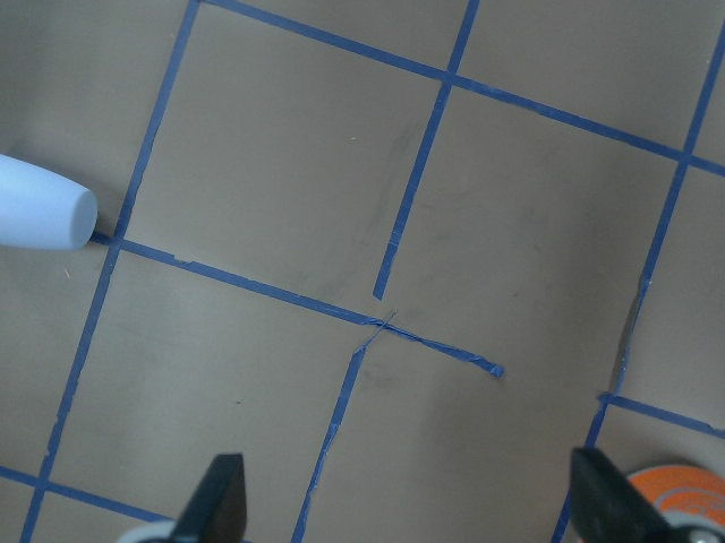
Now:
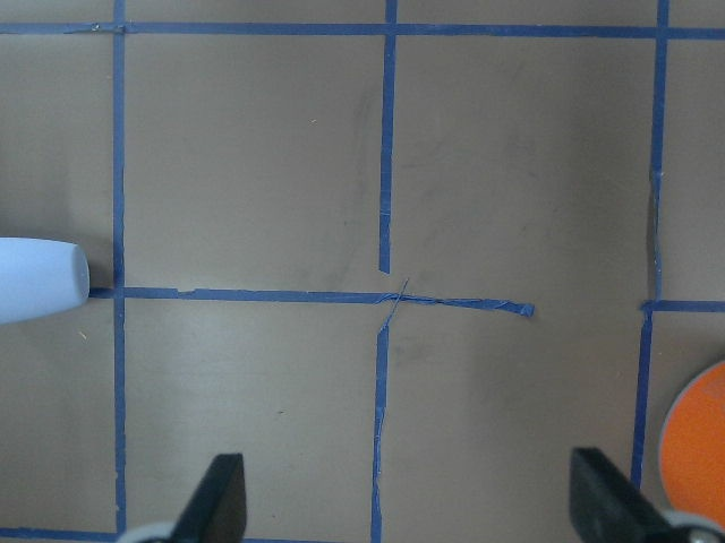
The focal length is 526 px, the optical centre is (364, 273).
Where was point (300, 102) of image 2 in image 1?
[346, 117]
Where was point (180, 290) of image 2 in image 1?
[177, 258]
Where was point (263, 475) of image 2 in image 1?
[202, 459]
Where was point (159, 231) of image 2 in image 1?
[174, 196]
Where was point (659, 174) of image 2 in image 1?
[648, 282]
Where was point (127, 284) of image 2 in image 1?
[127, 237]
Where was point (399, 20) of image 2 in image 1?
[459, 73]
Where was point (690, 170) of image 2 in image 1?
[675, 286]
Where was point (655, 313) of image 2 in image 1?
[609, 406]
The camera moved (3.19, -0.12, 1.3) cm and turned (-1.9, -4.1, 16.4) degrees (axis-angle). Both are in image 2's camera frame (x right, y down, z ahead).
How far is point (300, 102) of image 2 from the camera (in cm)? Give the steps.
In image 1: (346, 117)
Lens distortion: small
Corrected for the turn = (346, 117) rotated by (1.9, 4.1, -16.4) degrees = (337, 105)
Disparity in x = 337 - 300 = 37 px
Pixels from centre = 337 - 364 = -27 px
Depth = (focal length × move right - pixels from centre × move ahead) / disparity = (526 × 3.19 - (-27) × 1.3) / 37 = (1677.94 - (-35.1)) / 37 = 1713.04 / 37 = 46.3 cm
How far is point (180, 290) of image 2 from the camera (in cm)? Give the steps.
In image 1: (177, 258)
Lens distortion: small
Corrected for the turn = (177, 258) rotated by (1.9, 4.1, -16.4) degrees = (219, 288)
Disparity in x = 219 - 180 = 39 px
Pixels from centre = 219 - 364 = -145 px
Depth = (focal length × move right - pixels from centre × move ahead) / disparity = (526 × 3.19 - (-145) × 1.3) / 39 = (1677.94 - (-188.5)) / 39 = 1866.44 / 39 = 47.9 cm
